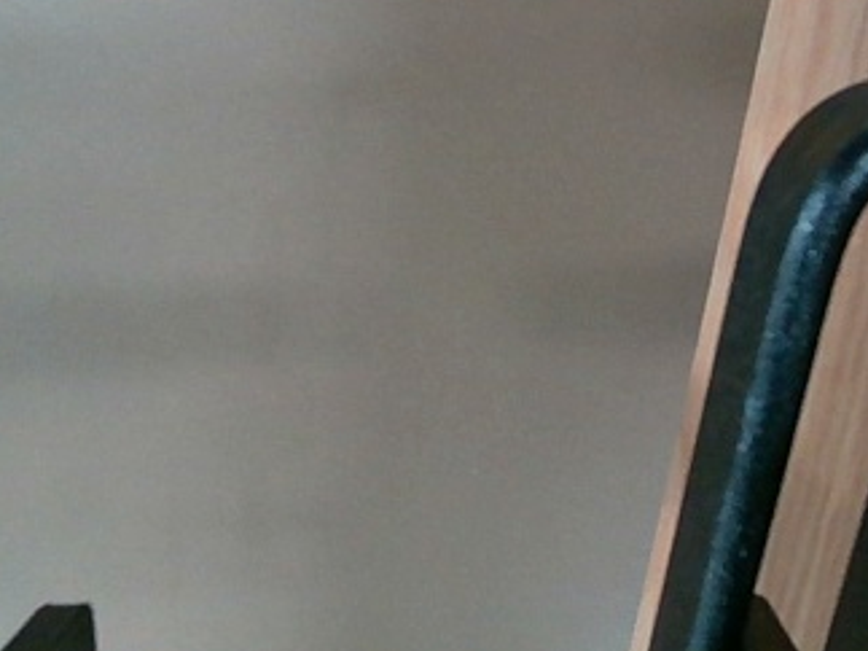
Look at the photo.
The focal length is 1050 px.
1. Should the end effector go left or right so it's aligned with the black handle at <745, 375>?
right
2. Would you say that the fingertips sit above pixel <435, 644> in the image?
yes
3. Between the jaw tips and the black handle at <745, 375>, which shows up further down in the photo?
the jaw tips
